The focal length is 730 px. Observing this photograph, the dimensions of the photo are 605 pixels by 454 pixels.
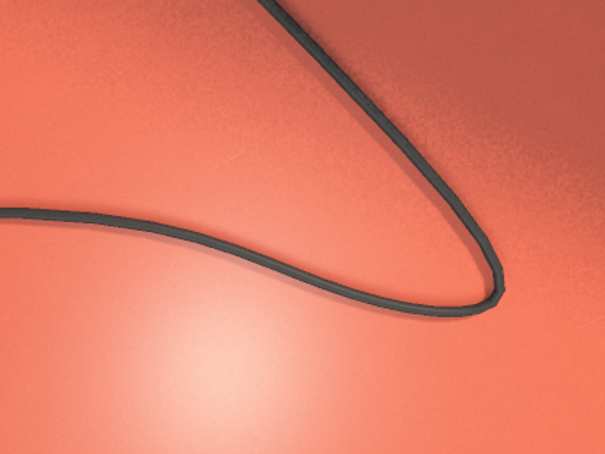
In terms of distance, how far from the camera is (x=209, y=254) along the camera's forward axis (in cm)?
39.0

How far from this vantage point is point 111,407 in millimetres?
425

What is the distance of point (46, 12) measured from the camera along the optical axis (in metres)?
0.342

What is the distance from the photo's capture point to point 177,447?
43.7 cm

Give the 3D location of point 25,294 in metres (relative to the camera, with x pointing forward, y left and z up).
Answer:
(0.395, 0.153, -0.037)

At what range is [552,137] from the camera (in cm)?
37.2

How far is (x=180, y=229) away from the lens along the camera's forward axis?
0.380m

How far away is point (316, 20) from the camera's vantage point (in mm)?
348

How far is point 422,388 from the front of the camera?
426 millimetres

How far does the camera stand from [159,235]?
0.385 meters
